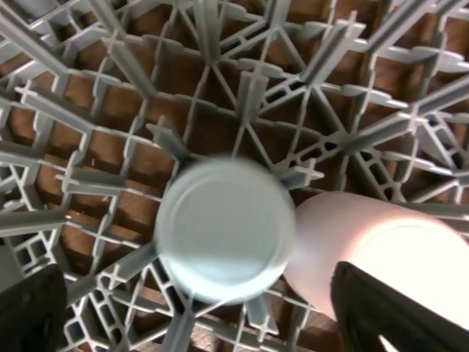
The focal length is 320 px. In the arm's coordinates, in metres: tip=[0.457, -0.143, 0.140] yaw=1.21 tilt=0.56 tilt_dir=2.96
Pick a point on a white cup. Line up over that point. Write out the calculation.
White cup: pixel (390, 264)
Spot straight below the gripper: (201, 269)
Gap right in the image ≈ 0.073 m
Gap up in the image ≈ 0.004 m
Image right, in the arm's axes = (cos(yaw), sin(yaw)) = (cos(1.21), sin(1.21)) = (0.353, 0.936)
Image up, in the arm's axes = (-sin(yaw), cos(yaw)) = (-0.936, 0.353)
Move = gap right · image right + gap up · image up = 0.073 · (0.353, 0.936) + 0.004 · (-0.936, 0.353) = (0.022, 0.070) m
New position = tip + move = (0.457, -0.143) + (0.022, 0.070) = (0.479, -0.073) m
Distance to move = √(0.022² + 0.070²) = 0.073 m
Lined up to begin with (within 0.02 m)? 0.073 ≥ 0.02, so no
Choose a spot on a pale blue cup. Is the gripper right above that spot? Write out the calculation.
Pale blue cup: pixel (224, 230)
Spot straight below the gripper: (201, 269)
Gap right in the image ≈ 0.010 m
Gap up in the image ≈ 0.017 m
Image right, in the arm's axes = (cos(yaw), sin(yaw)) = (cos(1.21), sin(1.21)) = (0.353, 0.936)
Image up, in the arm's axes = (-sin(yaw), cos(yaw)) = (-0.936, 0.353)
Move = gap right · image right + gap up · image up = 0.010 · (0.353, 0.936) + 0.017 · (-0.936, 0.353) = (-0.012, 0.015) m
New position = tip + move = (0.457, -0.143) + (-0.012, 0.015) = (0.445, -0.128) m
Distance to move = √((-0.012)² + 0.015²) = 0.019 m
Lined up (within 0.02 m)? 0.019 < 0.02, so yes
